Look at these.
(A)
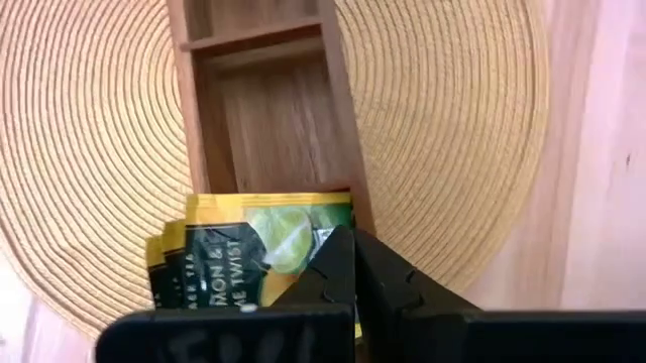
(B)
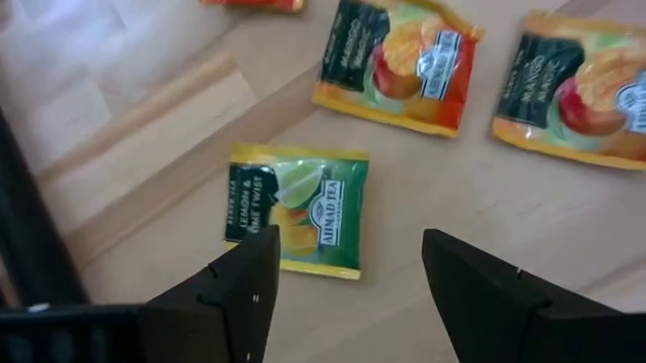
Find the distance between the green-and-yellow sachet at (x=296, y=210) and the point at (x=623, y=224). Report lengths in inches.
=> 6.1 inches
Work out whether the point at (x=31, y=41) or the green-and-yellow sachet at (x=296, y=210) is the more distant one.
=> the point at (x=31, y=41)
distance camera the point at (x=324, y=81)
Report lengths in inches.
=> 6.7 inches
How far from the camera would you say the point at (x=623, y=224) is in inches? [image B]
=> 5.9 inches
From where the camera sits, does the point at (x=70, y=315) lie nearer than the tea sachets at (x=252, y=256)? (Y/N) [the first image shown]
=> N
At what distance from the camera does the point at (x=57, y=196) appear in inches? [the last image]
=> 8.0 inches
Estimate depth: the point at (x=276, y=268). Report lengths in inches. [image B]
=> 3.8 inches
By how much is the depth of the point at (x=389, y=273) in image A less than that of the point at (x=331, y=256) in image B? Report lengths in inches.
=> 3.8 inches
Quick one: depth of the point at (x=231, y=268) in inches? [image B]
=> 2.9 inches
